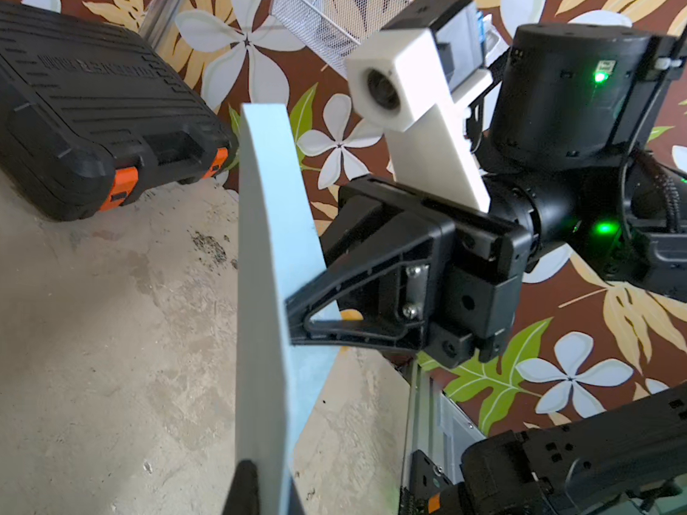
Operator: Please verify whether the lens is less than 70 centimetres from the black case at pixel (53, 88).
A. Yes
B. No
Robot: A.
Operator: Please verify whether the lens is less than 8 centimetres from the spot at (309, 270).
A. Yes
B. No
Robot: B.
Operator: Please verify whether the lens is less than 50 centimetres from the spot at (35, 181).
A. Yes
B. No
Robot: A.
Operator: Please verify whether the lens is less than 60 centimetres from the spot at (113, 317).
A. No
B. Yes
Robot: B.
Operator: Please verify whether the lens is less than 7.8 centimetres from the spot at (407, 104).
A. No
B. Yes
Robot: A.
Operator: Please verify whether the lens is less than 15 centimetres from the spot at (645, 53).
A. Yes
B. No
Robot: B.
